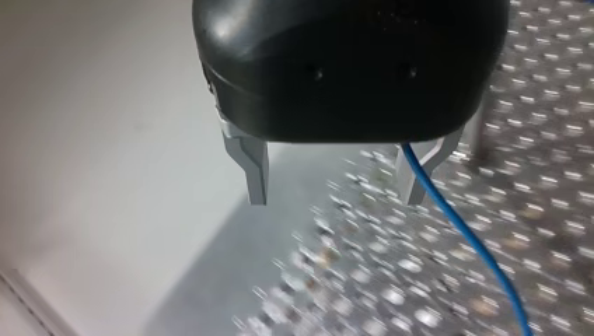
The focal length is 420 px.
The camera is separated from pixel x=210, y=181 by 11.7 inches.
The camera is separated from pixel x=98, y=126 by 13.9 inches.
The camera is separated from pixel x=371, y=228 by 9.9 inches.
